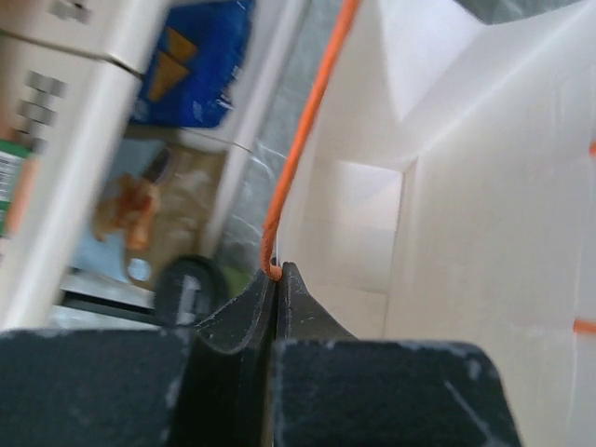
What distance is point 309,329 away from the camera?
80 mm

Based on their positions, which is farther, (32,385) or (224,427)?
(224,427)

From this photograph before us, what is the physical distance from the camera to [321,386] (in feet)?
0.102

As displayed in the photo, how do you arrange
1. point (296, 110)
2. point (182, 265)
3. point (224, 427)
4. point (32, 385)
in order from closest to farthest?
point (32, 385) → point (224, 427) → point (182, 265) → point (296, 110)

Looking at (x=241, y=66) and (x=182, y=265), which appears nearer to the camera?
(x=182, y=265)

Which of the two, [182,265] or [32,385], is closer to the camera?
[32,385]

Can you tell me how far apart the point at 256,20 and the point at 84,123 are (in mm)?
299

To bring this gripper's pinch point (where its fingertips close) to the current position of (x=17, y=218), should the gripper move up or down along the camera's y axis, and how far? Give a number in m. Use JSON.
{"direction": "up", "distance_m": 0.024}

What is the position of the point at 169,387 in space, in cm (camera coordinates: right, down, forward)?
(-1.1, 1.4, 3.1)

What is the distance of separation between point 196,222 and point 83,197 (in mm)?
166

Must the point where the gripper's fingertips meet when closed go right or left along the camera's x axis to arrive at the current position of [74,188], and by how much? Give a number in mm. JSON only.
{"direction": "left", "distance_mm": 162}

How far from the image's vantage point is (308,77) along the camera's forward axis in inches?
18.47

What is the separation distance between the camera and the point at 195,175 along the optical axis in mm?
440

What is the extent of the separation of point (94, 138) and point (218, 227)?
8.42 inches

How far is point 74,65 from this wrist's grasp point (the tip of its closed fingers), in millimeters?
257

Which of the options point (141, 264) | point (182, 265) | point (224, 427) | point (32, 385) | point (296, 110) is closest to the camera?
point (32, 385)

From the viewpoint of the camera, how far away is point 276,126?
0.476 meters

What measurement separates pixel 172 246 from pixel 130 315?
0.103 metres

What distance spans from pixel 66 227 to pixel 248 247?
226 mm

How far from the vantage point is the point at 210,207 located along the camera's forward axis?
446 millimetres

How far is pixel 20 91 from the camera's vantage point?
0.984 feet

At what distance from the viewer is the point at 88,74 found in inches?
10.82

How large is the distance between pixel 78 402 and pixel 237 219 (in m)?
0.452

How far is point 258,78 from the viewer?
1.513 feet

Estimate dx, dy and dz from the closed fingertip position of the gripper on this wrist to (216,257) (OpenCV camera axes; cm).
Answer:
(-10.0, 2.4, 33.2)

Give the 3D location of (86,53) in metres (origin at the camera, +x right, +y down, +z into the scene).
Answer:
(-0.163, -0.134, 0.280)

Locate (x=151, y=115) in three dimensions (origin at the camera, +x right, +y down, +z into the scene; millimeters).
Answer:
(-191, -145, 475)
